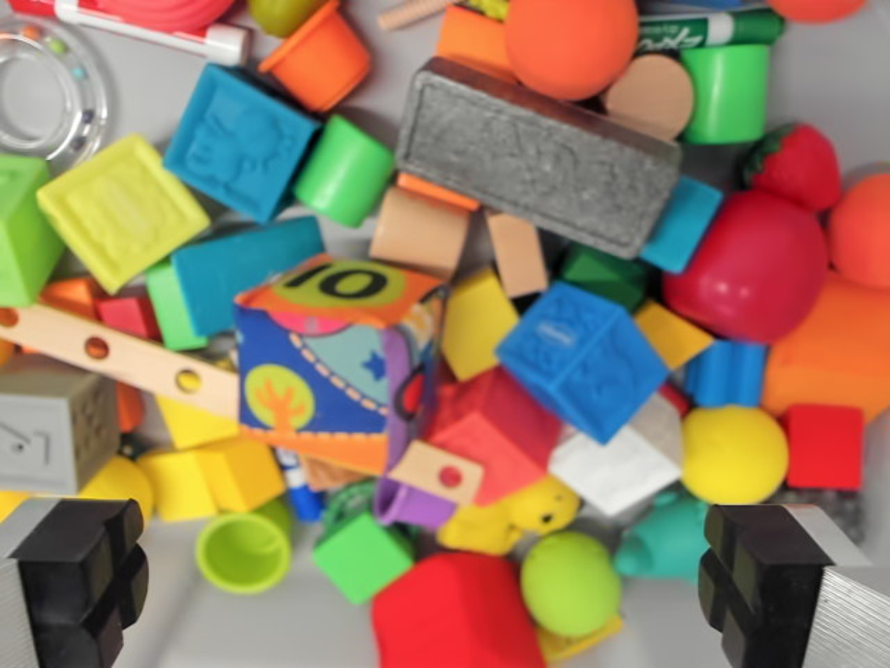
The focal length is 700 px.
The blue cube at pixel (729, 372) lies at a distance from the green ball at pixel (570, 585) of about 156 mm.
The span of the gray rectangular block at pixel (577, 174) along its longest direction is 128 mm.
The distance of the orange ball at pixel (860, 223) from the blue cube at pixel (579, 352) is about 175 mm.
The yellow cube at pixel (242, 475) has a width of 41 mm.
